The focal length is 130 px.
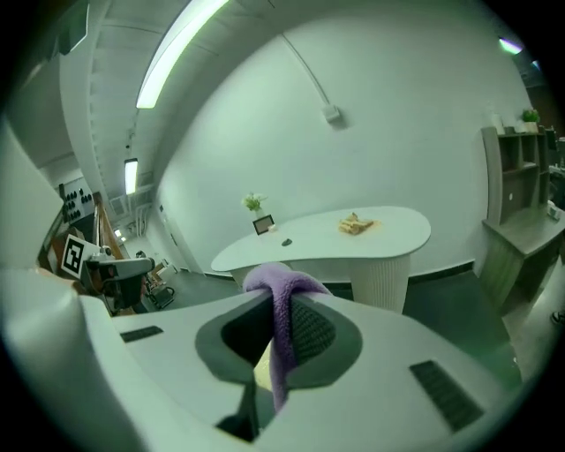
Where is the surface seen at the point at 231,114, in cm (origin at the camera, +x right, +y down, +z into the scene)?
(-42.1, -94.0, 92.2)

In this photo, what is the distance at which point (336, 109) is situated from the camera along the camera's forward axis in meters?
0.595

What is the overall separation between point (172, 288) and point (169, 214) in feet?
5.509

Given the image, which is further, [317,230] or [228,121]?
[228,121]

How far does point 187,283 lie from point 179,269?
5.700 feet

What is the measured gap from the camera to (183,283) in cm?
262.3

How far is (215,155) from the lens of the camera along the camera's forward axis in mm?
1182

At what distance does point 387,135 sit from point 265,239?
98.8cm

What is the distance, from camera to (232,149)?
1065mm

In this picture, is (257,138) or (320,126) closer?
(320,126)

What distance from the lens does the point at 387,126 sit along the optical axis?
0.533 meters

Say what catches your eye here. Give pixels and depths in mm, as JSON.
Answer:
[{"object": "cloth", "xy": [281, 312], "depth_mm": 89}]

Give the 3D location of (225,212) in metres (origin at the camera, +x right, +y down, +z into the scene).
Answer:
(-0.619, -0.119, 1.434)

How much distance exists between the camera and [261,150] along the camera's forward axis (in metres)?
0.949

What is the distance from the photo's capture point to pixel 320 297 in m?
0.086

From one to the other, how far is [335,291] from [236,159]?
4.958 ft

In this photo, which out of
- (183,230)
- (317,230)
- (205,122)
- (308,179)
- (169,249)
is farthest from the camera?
(169,249)

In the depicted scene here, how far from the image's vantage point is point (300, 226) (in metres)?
0.829
